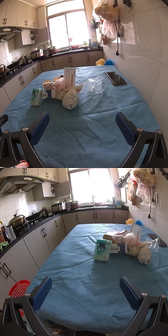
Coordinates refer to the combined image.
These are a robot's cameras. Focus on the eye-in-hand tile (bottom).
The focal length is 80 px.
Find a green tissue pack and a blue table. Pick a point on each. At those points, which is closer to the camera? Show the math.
Green tissue pack: at (102, 250), depth ≈ 27.1 cm
Blue table: at (86, 284), depth ≈ 21.5 cm
Comparison: 21.5 < 27.1
Answer: blue table
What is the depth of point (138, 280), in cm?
19.3
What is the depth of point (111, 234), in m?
0.315
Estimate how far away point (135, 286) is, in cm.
18.0
